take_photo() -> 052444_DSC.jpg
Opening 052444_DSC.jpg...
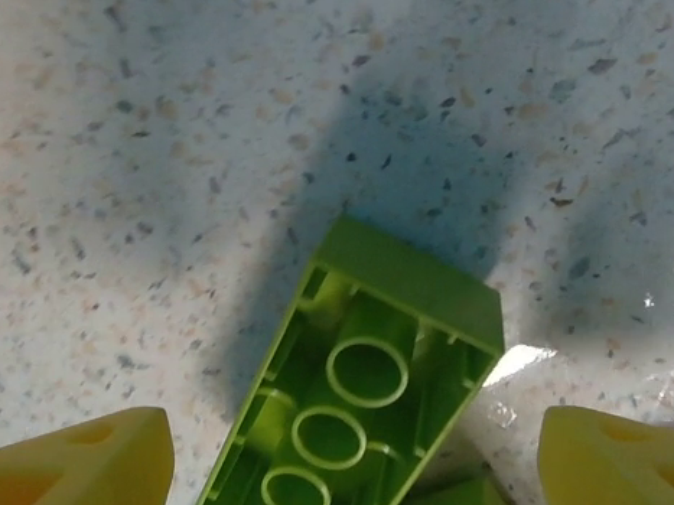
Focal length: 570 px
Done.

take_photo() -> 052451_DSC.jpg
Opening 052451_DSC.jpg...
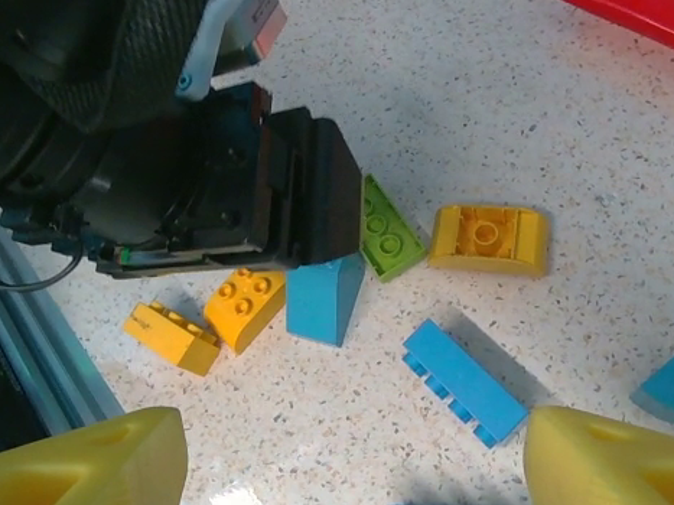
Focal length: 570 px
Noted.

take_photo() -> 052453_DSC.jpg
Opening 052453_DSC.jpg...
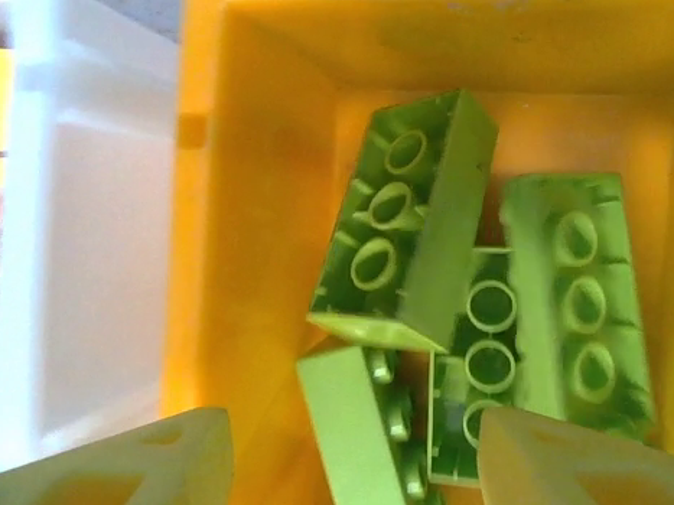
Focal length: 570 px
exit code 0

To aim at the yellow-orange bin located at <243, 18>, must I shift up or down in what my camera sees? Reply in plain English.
Shift up.
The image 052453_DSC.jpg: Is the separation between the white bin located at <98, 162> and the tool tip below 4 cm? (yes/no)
no
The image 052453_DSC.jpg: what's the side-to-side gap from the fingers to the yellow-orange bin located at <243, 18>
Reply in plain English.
I'd say 2.2 cm left.
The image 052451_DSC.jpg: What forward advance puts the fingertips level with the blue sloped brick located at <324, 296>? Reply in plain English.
Roughly 18.9 cm.
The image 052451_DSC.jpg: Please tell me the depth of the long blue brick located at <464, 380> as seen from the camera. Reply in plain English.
It's roughly 26.4 cm from the lens.
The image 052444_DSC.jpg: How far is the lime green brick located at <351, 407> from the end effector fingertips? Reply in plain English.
0.4 cm, roughly.
